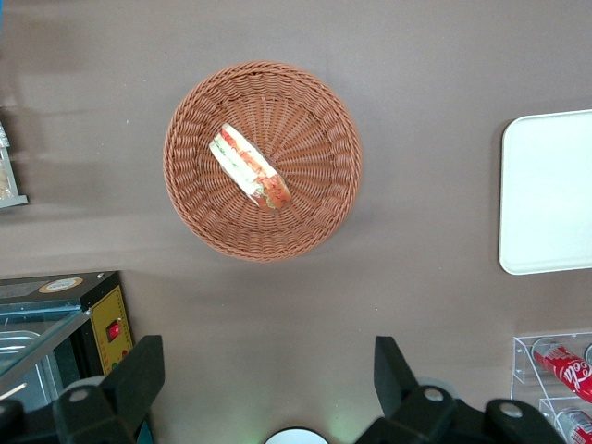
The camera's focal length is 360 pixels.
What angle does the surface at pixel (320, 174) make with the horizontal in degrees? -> About 12°.
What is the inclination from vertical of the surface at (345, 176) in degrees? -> About 37°.
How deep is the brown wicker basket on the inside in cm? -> About 5.0 centimeters.
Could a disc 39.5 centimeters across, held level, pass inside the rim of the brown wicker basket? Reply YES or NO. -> NO.
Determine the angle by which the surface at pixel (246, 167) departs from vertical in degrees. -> About 44°.
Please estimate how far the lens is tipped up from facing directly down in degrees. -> About 12°.
